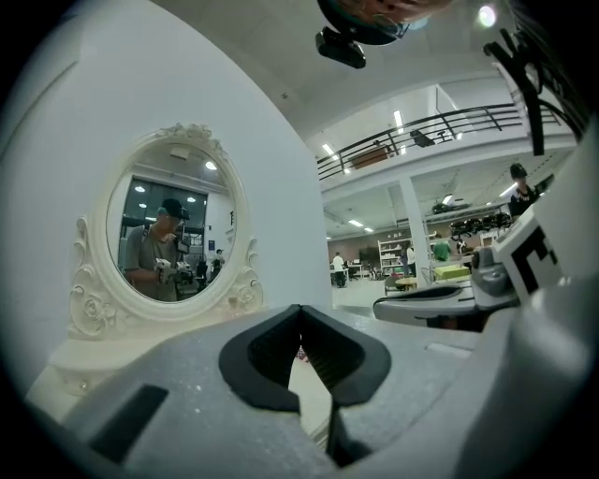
- depth of point x=362, y=239: 5.04 meters
- depth reading for point x=324, y=188: 3.44 meters
- deeper object, point x=416, y=221 vs point x=299, y=128: point x=299, y=128
- real distance point x=416, y=221 to point x=189, y=254: 3.00 meters
